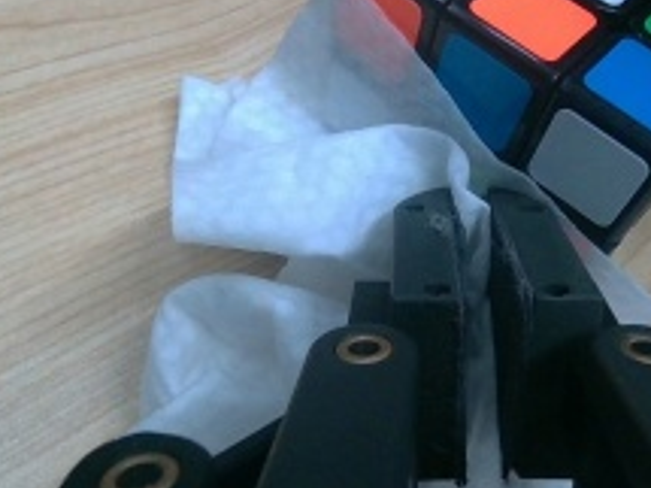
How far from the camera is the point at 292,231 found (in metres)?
0.095

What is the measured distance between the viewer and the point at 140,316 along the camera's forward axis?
0.393 feet

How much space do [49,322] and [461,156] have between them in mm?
75

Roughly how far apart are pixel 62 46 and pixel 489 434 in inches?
4.90

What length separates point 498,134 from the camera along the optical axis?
0.095 m

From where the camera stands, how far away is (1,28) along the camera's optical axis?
15.3 cm

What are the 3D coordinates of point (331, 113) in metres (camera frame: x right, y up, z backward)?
(0.001, 0.023, -0.114)

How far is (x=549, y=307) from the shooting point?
0.228 ft

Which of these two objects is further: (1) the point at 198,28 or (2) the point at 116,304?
(1) the point at 198,28

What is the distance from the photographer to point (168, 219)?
131 millimetres

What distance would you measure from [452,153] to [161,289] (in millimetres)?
60

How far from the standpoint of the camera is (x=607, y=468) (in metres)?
0.064

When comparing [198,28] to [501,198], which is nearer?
[501,198]

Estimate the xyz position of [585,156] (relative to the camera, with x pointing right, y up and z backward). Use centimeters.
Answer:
(3.8, 1.3, -9.2)

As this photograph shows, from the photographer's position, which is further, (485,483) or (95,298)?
(95,298)

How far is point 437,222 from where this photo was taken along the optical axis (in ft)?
0.281

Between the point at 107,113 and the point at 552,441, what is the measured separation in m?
0.111

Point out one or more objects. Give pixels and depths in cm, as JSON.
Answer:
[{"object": "crumpled white wipe", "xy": [295, 177], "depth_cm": 9.7}, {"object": "scrambled puzzle cube", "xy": [549, 28], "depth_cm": 8.7}]
